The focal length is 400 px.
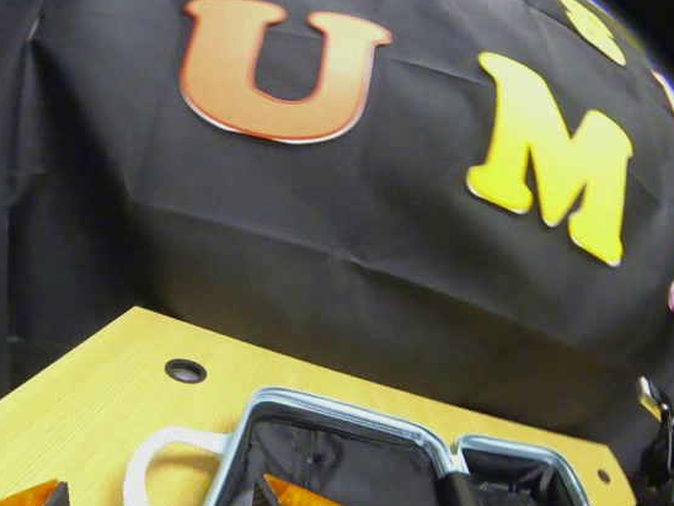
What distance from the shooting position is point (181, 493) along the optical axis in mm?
224

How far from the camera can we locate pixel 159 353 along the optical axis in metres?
0.43

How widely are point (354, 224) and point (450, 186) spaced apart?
0.16 meters

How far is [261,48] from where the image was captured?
526 mm

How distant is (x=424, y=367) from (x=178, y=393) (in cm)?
39.1

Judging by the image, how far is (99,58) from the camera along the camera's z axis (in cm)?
47.2

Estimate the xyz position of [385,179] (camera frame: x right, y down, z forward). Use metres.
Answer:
(0.075, -0.117, 0.555)

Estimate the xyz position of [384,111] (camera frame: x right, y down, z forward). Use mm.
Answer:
(87, -230, 545)

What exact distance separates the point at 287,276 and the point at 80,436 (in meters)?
0.38

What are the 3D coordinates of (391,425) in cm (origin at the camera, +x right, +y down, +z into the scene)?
(6.7, 18.3, 35.8)

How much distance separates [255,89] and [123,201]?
0.913 ft

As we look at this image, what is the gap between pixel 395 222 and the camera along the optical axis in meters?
0.56

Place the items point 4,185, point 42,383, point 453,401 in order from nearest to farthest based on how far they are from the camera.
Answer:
point 42,383 → point 4,185 → point 453,401

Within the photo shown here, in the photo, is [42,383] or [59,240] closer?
[42,383]

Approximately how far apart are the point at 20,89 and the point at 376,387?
30.40 inches

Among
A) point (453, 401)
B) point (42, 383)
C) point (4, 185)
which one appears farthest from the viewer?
point (453, 401)

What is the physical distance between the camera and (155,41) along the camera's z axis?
1.636 ft

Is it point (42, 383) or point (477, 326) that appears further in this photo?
point (477, 326)

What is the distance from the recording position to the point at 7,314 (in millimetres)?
505

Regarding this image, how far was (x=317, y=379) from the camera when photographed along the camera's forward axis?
53.1cm

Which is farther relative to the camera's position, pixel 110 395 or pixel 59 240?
pixel 59 240

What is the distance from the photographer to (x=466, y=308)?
0.58 metres

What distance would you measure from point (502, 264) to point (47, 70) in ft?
2.53
